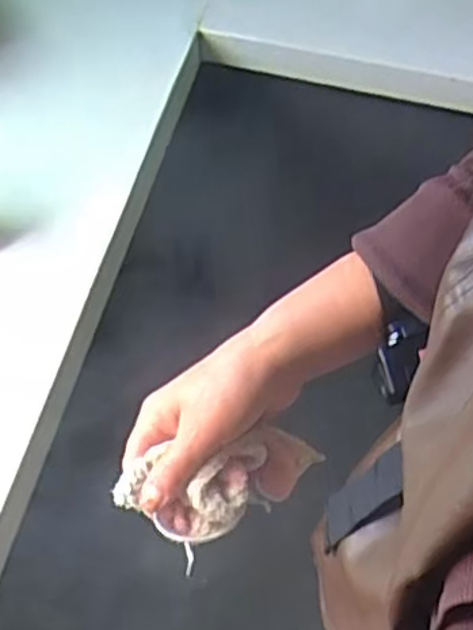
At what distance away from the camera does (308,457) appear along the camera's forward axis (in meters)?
0.577

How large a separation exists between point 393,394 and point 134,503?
6.97 inches

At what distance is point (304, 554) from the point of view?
1270mm

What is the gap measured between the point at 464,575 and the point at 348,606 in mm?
199

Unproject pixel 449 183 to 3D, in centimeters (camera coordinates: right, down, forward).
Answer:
(12.6, -7.7, 45.8)

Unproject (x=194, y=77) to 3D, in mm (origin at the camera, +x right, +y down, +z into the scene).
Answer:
(-44, -266, 927)

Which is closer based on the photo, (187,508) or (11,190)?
(187,508)

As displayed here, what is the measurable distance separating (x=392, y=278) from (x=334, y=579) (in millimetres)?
184

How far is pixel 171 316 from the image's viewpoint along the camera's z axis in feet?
3.308

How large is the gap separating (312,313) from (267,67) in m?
0.587

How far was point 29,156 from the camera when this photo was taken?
110.1cm

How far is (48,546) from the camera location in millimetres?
1159

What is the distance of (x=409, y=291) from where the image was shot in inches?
17.65

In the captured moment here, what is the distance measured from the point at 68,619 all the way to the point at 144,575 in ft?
0.418

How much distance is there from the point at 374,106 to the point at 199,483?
63.1 cm

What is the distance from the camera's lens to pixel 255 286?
3.396ft

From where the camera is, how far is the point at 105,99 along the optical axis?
1.085 m

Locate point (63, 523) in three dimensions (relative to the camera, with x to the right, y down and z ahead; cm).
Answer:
(-25.2, 30.8, 115.2)

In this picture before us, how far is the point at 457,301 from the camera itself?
0.282m
